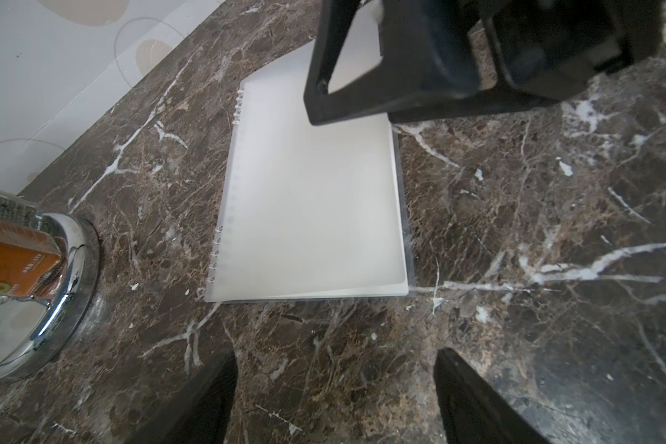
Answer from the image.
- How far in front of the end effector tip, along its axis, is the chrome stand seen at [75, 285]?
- 4.3 in
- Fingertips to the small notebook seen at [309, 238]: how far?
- 4.3 in
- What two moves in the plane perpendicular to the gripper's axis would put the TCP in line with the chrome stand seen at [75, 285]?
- 9.0 in left, 2.3 in down
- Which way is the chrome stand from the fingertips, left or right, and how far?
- 9.0 in left
